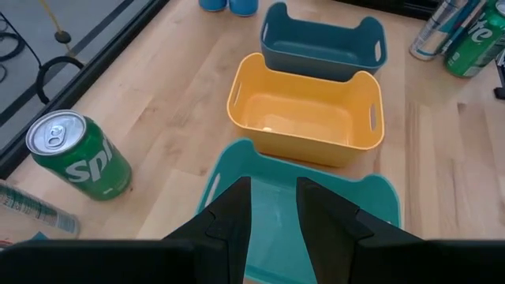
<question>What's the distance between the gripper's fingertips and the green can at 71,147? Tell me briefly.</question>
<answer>Distance is 23.6 centimeters.</answer>
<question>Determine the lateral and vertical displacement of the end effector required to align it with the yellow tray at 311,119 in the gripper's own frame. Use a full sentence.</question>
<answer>It's 8.4 centimeters to the right and 5.3 centimeters down in the gripper's frame.</answer>
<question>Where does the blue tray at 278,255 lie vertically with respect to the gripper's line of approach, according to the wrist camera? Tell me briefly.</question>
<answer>Go 18.4 centimeters down.</answer>
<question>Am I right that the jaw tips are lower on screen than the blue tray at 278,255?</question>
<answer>No.</answer>
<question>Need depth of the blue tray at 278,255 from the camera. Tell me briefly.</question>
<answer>The camera is 31.9 centimeters from the blue tray at 278,255.</answer>
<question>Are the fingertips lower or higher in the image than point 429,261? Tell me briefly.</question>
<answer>In the image, the fingertips appear higher than point 429,261.</answer>
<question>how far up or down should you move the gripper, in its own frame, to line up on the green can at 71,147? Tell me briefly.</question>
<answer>You'd move 3.2 centimeters down.</answer>
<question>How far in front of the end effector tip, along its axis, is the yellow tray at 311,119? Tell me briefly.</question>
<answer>Something like 32.6 centimeters.</answer>
